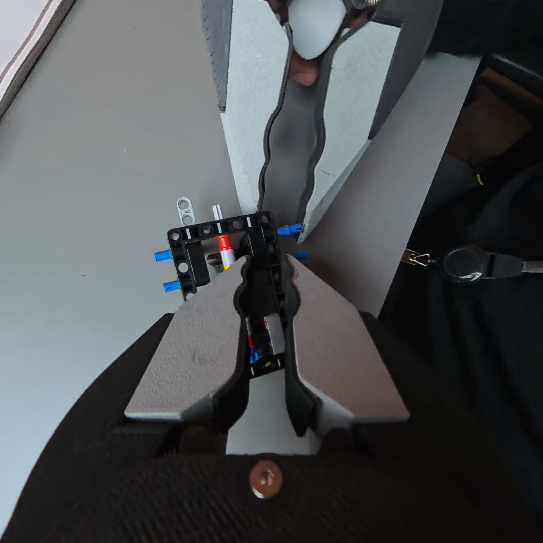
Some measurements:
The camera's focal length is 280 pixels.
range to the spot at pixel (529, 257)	20.1 centimetres
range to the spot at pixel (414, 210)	21.5 centimetres
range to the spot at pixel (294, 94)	21.5 centimetres
